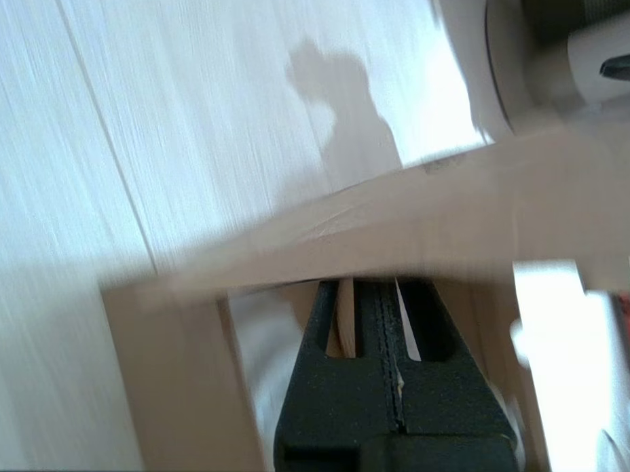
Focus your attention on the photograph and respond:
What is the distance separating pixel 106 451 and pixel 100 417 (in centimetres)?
2.2

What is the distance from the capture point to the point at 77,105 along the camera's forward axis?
0.240 meters

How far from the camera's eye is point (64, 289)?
27.9cm

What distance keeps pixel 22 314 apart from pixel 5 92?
0.418 ft

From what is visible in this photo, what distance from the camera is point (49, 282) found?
27.3 cm

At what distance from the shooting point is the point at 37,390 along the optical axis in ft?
0.875

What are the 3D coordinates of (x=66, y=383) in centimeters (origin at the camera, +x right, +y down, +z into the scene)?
(-15.5, 9.2, 27.7)

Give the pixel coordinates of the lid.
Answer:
(438,220)

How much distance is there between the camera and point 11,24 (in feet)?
0.751

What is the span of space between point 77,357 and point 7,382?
0.038m

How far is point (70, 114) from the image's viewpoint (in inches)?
9.44

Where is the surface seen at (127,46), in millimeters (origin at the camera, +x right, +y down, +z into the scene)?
(-105, -106, 252)

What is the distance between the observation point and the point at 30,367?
0.875 feet

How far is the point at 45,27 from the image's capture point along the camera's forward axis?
0.235 m

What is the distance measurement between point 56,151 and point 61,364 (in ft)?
0.435
